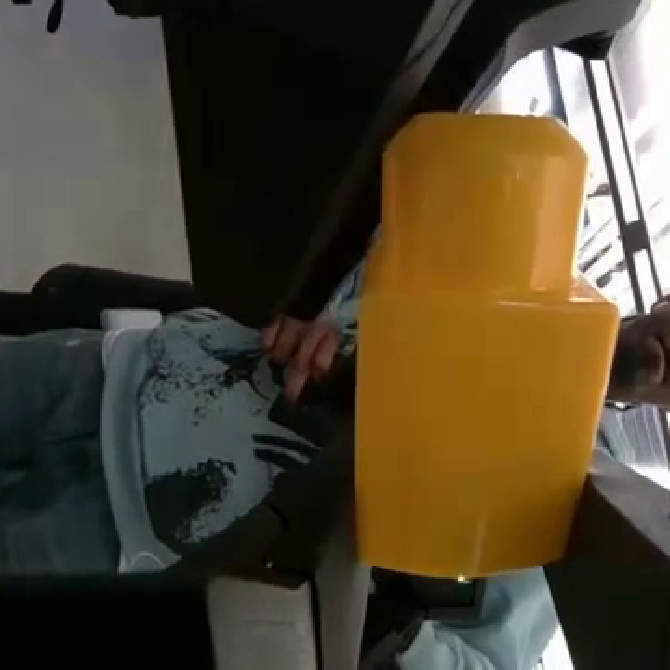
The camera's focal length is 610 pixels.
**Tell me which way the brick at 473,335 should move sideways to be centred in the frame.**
Left

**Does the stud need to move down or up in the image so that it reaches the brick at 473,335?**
Up

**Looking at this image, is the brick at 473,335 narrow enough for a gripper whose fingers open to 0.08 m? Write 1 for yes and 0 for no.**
1

